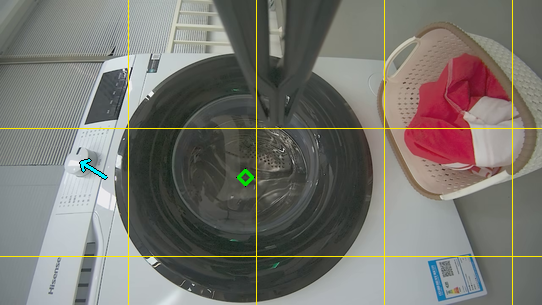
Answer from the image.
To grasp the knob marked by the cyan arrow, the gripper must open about 5 cm.
